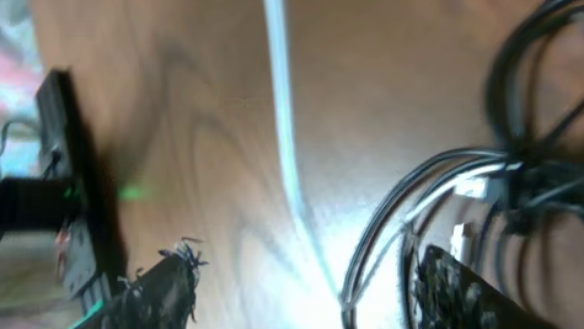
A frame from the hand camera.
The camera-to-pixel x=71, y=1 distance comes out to 56.9 cm.
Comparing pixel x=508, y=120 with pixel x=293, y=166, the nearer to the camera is pixel x=508, y=120.
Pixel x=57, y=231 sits 43.3 cm from the camera.
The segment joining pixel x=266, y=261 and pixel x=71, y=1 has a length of 50.4 cm.
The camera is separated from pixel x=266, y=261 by 31.4 cm.
